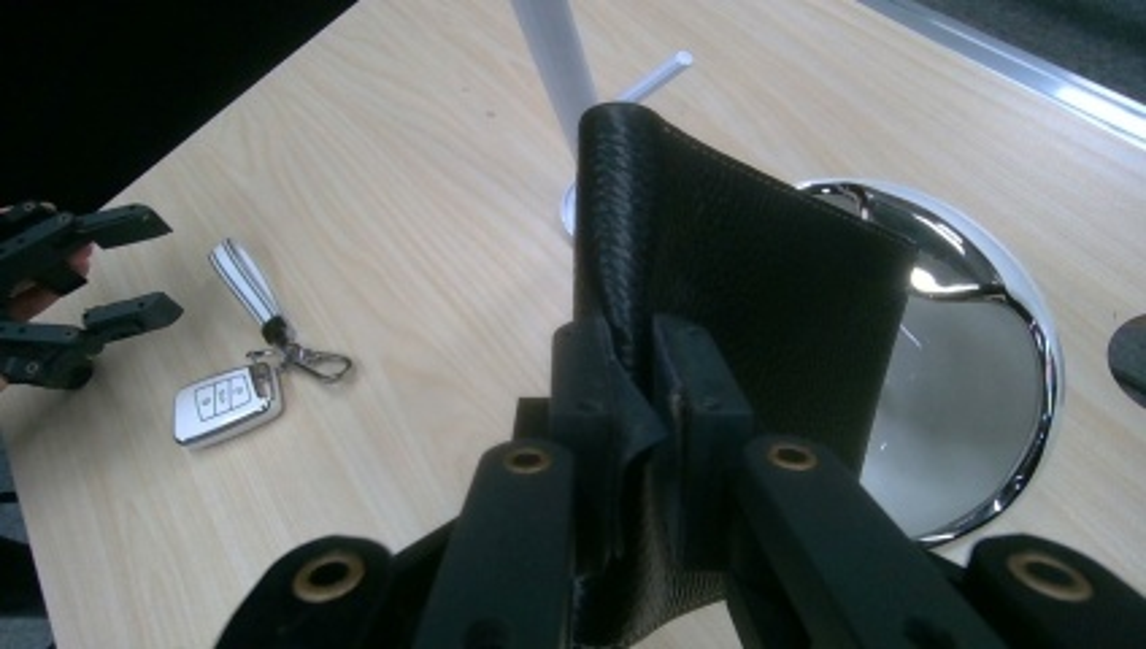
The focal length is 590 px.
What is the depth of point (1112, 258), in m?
0.27
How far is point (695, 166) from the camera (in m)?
0.13
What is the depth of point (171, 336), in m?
0.40
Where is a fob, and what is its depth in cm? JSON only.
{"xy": [233, 401], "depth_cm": 34.3}
